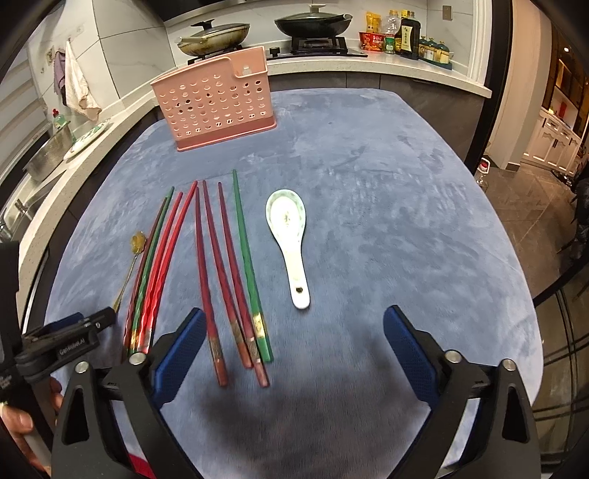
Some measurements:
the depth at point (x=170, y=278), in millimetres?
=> 206 millimetres
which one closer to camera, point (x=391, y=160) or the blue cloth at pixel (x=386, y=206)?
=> the blue cloth at pixel (x=386, y=206)
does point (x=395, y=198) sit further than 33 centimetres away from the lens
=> no
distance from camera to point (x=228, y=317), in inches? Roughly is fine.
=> 7 inches
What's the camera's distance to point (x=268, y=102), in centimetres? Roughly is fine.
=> 31 centimetres
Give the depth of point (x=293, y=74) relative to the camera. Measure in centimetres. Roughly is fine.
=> 57 centimetres
